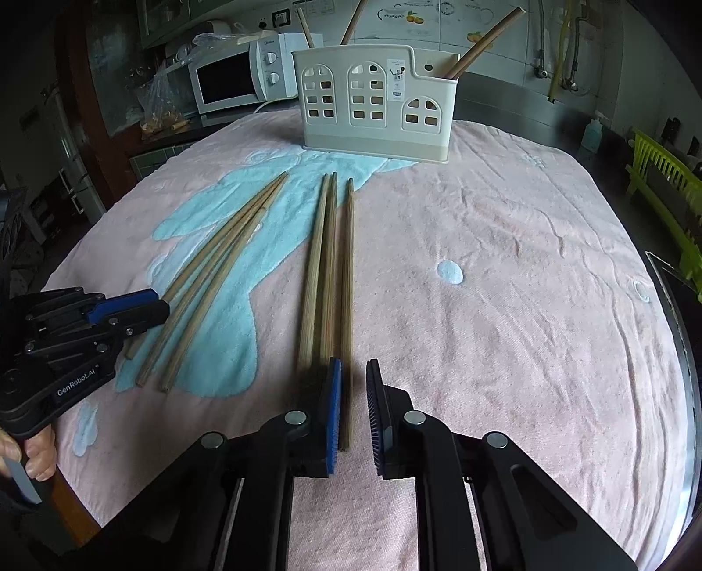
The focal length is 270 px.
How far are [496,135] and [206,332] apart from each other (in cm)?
53.9

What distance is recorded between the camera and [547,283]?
0.537ft

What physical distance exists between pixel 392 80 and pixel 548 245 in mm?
228

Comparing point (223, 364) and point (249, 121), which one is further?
point (249, 121)

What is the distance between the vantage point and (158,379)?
133 mm

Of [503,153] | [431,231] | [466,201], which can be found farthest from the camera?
[503,153]

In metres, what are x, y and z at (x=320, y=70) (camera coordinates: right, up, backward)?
(-0.035, 0.263, -0.228)

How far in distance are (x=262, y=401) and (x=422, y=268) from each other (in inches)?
5.10

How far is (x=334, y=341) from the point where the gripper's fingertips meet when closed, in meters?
0.024

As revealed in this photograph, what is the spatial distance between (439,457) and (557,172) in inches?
18.05

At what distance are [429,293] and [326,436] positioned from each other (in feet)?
0.381

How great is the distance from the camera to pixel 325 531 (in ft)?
0.282

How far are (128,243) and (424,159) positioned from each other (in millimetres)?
360

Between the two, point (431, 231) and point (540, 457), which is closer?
point (540, 457)

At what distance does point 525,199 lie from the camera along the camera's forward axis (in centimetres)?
23.4

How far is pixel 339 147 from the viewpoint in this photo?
30.5 cm

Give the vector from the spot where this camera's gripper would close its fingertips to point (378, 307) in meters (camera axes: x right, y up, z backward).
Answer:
(0.016, 0.032, -0.031)

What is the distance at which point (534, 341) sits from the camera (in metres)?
0.137

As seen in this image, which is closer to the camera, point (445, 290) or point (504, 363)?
point (504, 363)

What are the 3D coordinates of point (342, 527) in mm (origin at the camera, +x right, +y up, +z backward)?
(-4, -100, -87)

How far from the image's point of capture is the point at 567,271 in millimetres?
169

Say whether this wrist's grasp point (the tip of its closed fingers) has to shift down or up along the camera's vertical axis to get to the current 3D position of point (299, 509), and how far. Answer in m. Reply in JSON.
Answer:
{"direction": "down", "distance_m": 0.058}

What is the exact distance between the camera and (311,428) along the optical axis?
7.7cm

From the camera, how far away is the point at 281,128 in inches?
16.10

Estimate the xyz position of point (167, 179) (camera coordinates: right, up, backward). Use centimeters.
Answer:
(-28.5, 18.6, -32.0)

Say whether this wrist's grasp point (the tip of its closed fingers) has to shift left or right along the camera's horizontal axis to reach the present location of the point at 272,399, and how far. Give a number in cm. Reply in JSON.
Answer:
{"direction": "left", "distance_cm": 4.1}

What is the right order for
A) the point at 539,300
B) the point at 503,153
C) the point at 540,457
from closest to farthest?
1. the point at 540,457
2. the point at 539,300
3. the point at 503,153
